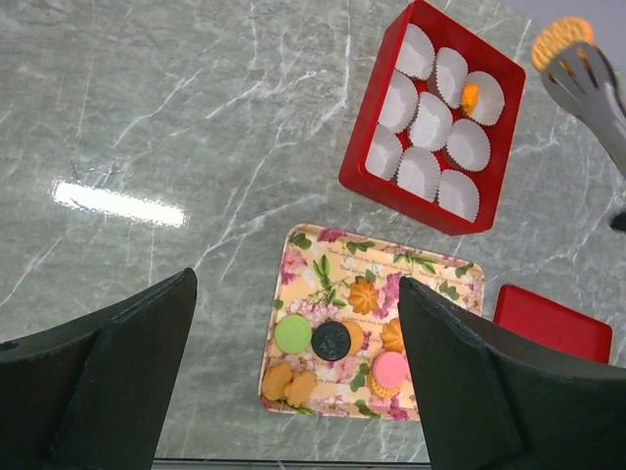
<question>Which image direction, right or left, takes a centred tool away from the red lid?</question>
<answer>left</answer>
<question>If the black disc at pixel [331, 342] should be pushed toward the red lid, do the fingers go on its right or left side in the camera image?</question>
<answer>left</answer>
